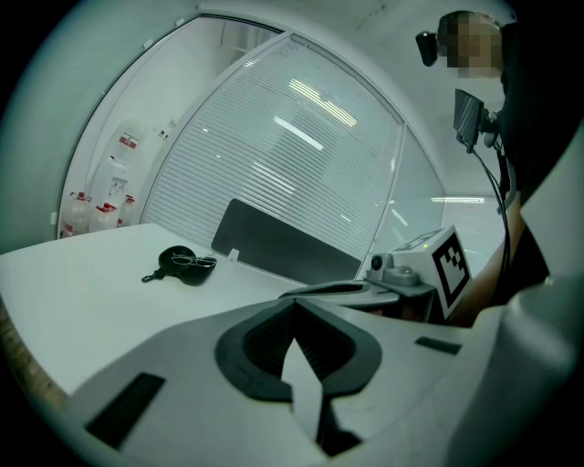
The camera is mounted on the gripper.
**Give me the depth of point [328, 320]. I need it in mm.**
Around 69 millimeters.

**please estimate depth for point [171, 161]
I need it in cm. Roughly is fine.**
Around 43 centimeters.

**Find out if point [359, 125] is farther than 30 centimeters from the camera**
Yes.

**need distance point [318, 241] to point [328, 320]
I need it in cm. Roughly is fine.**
Around 59 centimeters.

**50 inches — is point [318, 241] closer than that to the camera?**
Yes.

